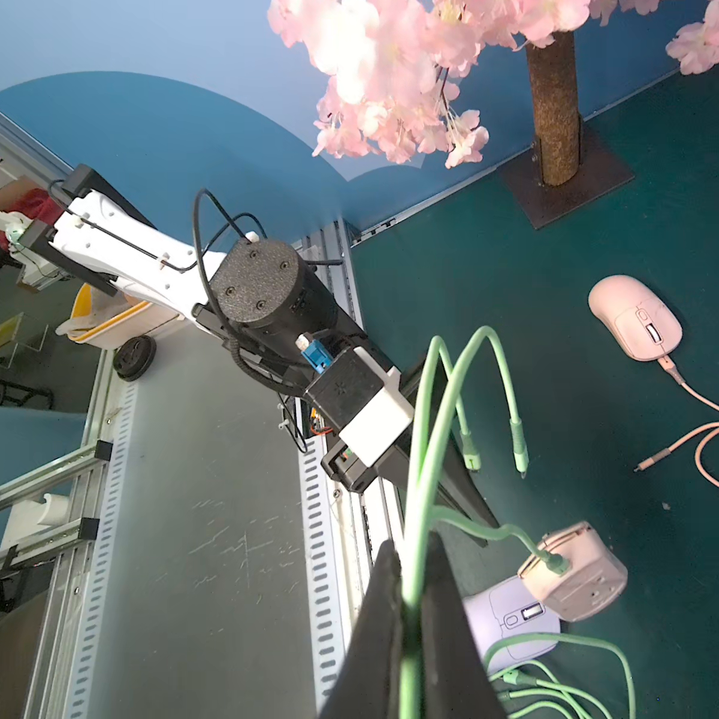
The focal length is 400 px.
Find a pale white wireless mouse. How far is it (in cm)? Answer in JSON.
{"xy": [643, 325], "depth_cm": 43.6}
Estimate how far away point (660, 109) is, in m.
0.594
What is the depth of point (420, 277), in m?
0.630
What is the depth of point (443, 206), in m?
0.679
